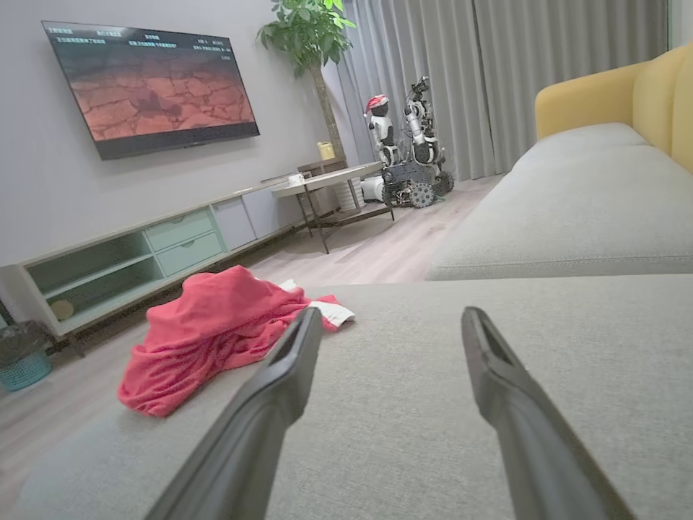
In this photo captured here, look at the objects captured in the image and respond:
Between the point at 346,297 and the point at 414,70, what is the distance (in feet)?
12.20

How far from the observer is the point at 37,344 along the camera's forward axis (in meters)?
1.64

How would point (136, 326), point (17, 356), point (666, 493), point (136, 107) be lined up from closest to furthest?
1. point (666, 493)
2. point (17, 356)
3. point (136, 326)
4. point (136, 107)

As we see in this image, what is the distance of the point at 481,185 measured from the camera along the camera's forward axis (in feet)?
10.34

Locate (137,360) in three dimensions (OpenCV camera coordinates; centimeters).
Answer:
(-23.4, 11.3, 41.9)

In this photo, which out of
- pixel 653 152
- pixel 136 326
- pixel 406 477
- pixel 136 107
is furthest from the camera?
pixel 136 107

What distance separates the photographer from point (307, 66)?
3.43 metres

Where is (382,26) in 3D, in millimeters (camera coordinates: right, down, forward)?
(371, -2315, 3678)

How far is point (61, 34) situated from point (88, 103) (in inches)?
13.79

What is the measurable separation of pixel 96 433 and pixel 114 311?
1.93m

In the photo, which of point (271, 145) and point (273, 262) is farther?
point (271, 145)

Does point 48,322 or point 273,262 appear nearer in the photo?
point 48,322

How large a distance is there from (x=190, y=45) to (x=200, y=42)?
91 millimetres

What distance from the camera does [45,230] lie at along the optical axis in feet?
6.45

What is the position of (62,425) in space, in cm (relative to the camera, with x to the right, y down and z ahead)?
(-91.9, 53.5, 119.0)

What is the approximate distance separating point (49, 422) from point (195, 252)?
3.923 feet

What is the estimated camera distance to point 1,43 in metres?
1.88

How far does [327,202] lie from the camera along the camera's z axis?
3514mm

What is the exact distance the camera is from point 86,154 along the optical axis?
2.14m

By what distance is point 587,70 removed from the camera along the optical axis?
9.264 feet

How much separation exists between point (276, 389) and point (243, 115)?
316.4 cm

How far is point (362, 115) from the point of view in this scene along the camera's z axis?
162.33 inches
